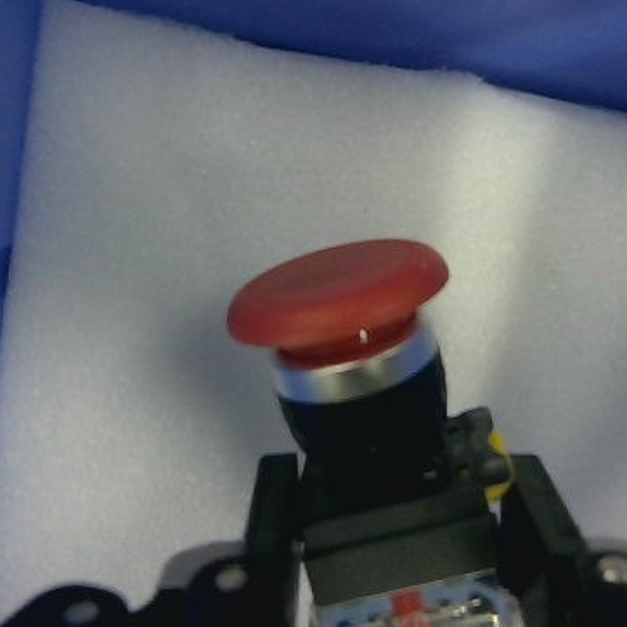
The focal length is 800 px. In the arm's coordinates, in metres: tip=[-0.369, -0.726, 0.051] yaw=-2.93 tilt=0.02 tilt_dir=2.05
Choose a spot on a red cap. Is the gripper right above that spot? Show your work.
Red cap: at (338, 305)
Where the gripper would land: (400, 506)
Error right in the picture ~ -0.012 m
Error up in the picture ~ 0.047 m
Picture right, in the arm's axes = (cos(yaw), sin(yaw)) = (cos(-2.93), sin(-2.93)) = (-0.978, -0.210)
Picture up, in the arm's axes = (-sin(yaw), cos(yaw)) = (0.210, -0.978)
Move = error right * picture right + error up * picture up = -0.012 * (-0.978, -0.210) + 0.047 * (0.210, -0.978) = (0.022, -0.043) m
New position = tip + move = (-0.369, -0.726) + (0.022, -0.043) = (-0.347, -0.769) m
Length of the move = sqrt(0.022**2 + (-0.043)**2) = 0.048 m
Lined up (within 0.02 m)? 0.048 >= 0.02, so no
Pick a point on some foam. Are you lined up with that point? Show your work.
Foam: at (626, 310)
Where the gripper would land: (400, 506)
Error right in the picture ~ 0.052 m
Error up in the picture ~ 0.034 m
Picture right, in the arm's axes = (cos(yaw), sin(yaw)) = (cos(-2.93), sin(-2.93)) = (-0.978, -0.210)
Picture up, in the arm's axes = (-sin(yaw), cos(yaw)) = (0.210, -0.978)
Move = error right * picture right + error up * picture up = 0.052 * (-0.978, -0.210) + 0.034 * (0.210, -0.978) = (-0.044, -0.044) m
New position = tip + move = (-0.369, -0.726) + (-0.044, -0.044) = (-0.413, -0.770) m
Length of the move = sqrt((-0.044)**2 + (-0.044)**2) = 0.062 m
Lined up (within 0.02 m)? 0.062 >= 0.02, so no
